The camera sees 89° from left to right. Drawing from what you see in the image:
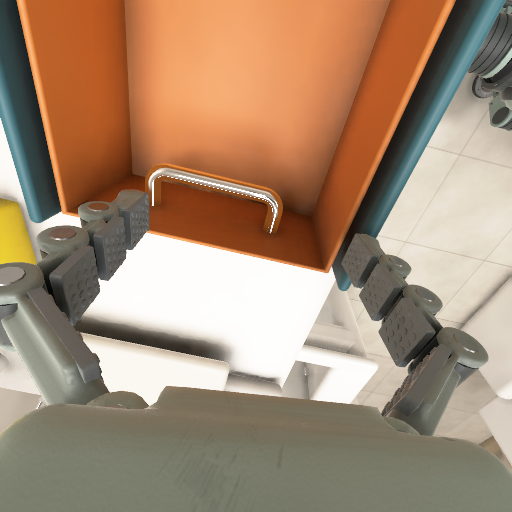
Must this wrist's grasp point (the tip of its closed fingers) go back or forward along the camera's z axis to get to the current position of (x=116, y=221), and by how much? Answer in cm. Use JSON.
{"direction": "back", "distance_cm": 4.3}

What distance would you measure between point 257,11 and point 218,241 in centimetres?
16.7

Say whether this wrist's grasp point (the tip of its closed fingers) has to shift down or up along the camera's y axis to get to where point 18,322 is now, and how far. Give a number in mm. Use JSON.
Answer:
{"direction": "down", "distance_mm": 32}

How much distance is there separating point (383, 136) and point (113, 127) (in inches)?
7.87

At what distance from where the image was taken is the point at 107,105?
7.65 inches

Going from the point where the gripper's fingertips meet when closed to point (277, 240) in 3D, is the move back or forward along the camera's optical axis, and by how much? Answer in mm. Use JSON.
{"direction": "forward", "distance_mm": 58}

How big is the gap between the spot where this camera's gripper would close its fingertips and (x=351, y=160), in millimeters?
92

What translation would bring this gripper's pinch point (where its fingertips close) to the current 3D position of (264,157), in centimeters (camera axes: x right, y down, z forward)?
(0.9, -7.6, 8.9)

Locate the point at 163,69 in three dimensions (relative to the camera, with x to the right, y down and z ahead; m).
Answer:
(-0.074, -0.150, 0.208)

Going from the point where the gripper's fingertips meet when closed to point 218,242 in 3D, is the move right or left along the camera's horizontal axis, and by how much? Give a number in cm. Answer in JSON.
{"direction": "left", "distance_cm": 2.6}

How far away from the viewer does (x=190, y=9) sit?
0.613 ft

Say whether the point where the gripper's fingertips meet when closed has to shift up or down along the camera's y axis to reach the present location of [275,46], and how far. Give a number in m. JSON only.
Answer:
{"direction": "up", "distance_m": 0.143}

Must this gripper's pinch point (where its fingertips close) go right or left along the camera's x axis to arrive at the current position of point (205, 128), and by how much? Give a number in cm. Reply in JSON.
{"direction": "left", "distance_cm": 4.3}

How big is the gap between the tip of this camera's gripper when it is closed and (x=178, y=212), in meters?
0.089

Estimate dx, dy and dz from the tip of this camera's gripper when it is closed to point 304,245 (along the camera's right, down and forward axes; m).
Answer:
(0.041, 0.006, 0.061)

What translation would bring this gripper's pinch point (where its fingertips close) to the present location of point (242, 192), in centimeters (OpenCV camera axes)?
(-0.9, -3.4, 4.9)

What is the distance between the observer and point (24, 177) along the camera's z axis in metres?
0.153

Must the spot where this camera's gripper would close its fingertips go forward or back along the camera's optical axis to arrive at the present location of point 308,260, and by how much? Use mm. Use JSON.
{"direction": "forward", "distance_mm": 43}

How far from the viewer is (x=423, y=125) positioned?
12.4 cm

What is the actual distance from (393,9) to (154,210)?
212mm
